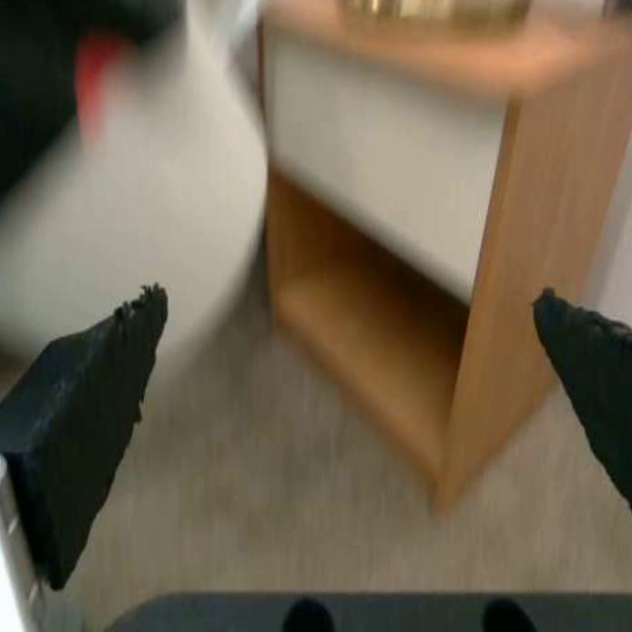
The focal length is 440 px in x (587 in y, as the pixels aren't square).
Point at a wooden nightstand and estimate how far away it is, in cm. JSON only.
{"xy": [445, 168], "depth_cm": 43.7}
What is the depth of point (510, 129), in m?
0.385
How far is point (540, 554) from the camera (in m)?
0.594
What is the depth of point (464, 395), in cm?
51.4
